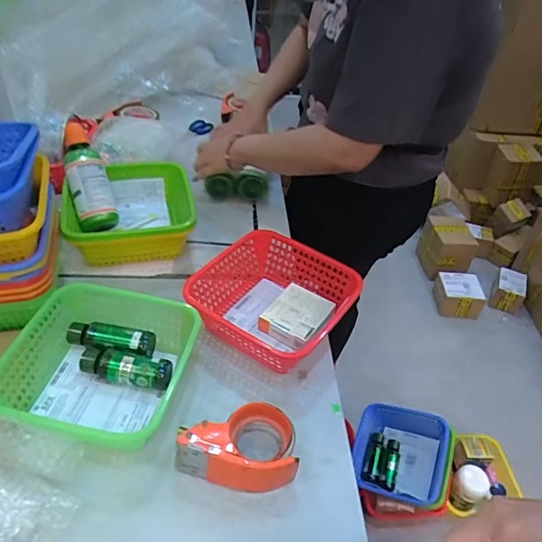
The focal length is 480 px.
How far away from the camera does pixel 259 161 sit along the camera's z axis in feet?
2.97

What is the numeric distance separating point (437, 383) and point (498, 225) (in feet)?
3.04

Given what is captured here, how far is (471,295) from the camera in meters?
1.94

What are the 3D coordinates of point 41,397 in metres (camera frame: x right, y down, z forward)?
(-0.312, 0.172, 0.650)

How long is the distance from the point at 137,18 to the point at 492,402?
5.521 ft

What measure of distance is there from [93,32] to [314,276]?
0.84 m

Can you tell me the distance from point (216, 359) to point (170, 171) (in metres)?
0.39

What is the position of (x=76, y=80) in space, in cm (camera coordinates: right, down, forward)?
(-48.4, -47.5, 118.8)

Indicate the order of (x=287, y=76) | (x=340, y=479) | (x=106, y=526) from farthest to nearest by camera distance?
(x=287, y=76), (x=340, y=479), (x=106, y=526)

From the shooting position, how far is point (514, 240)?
2.28 m

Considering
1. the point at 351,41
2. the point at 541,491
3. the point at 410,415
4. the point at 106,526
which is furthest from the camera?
the point at 541,491

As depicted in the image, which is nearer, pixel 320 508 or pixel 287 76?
pixel 320 508

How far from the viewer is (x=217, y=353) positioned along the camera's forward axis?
2.430 ft

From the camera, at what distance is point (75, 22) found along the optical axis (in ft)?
3.73

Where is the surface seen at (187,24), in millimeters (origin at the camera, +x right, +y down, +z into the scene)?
(-227, -670, 1301)

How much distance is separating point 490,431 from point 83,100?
166.0cm

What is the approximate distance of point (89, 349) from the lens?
694 mm

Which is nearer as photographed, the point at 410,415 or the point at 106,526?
the point at 106,526

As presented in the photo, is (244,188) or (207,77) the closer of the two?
(244,188)

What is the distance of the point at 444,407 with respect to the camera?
175.9cm

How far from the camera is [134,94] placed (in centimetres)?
125.0

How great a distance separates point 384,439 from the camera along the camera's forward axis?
51.69 inches

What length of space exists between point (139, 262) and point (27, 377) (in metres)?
0.28
